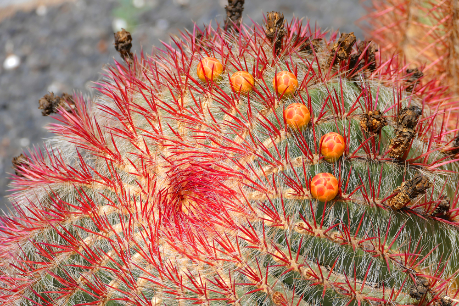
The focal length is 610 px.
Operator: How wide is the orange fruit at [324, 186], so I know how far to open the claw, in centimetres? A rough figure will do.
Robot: 2 cm
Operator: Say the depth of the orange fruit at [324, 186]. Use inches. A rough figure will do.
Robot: 17 in
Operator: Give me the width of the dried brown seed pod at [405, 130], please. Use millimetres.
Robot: 16 mm
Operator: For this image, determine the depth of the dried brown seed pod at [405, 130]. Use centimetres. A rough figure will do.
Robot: 46 cm
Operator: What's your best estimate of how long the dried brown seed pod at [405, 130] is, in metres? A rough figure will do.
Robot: 0.04 m
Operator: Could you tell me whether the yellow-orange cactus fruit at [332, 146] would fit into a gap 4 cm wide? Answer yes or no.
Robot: yes
